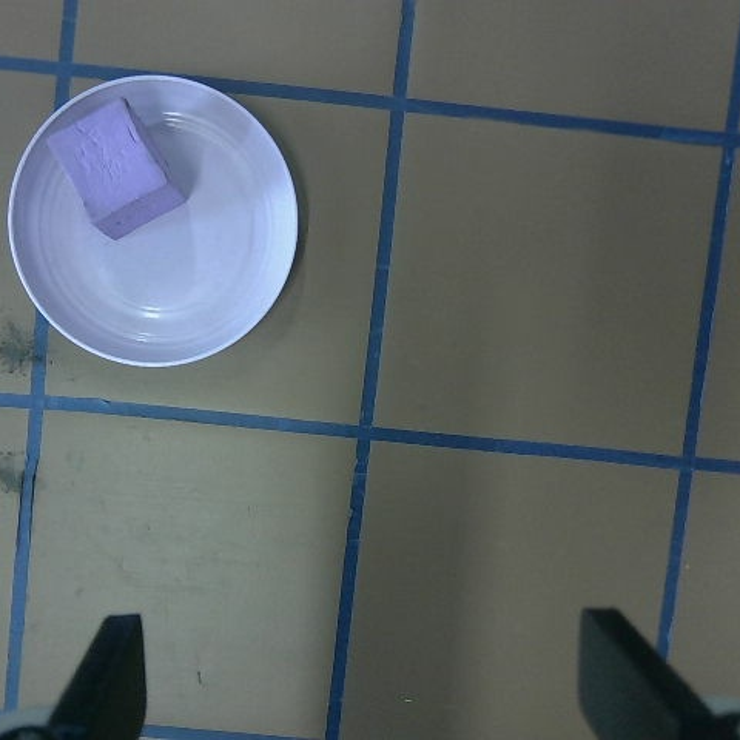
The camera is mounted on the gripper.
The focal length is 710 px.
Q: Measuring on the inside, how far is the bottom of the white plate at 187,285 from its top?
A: 2 cm
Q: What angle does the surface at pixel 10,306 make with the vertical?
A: 90°
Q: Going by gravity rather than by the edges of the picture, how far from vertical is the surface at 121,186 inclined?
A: 88°
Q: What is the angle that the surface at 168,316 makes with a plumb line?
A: 80°
